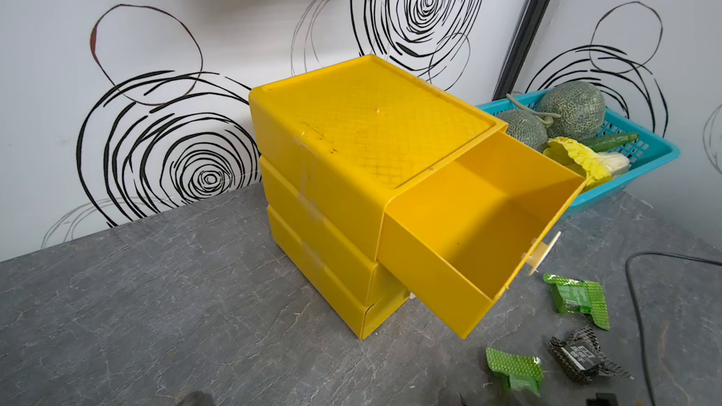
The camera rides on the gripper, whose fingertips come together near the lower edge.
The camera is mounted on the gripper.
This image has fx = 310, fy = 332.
Query: Quick one: gripper-relative move to the yellow drawer chest @ (349, 114), all three components?
Result: Left 8 mm, then up 40 mm, then forward 267 mm
